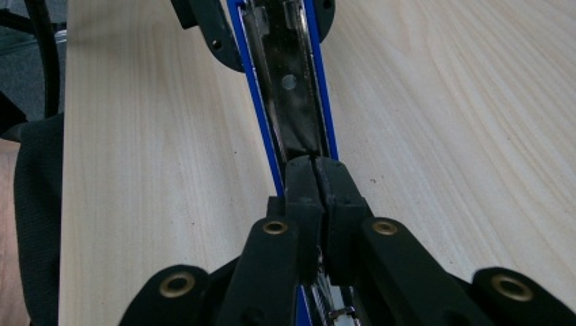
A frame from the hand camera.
**Question:** Looking at this photo, what's the depth of the surface at (391, 63)?
**Answer:** Approx. 19.9 cm

**Question:** Depth estimate for the surface at (190, 155), please.
**Answer:** Approx. 18.1 cm

**Question:** depth of the surface at (515, 169)
**Answer:** Approx. 16.5 cm

**Question:** Nearer to camera: the surface at (394, 245), or the surface at (45, 174)?
**Answer:** The surface at (394, 245)

**Question:** what is distance of the surface at (378, 67) to the camera
**Answer:** Approx. 19.9 cm

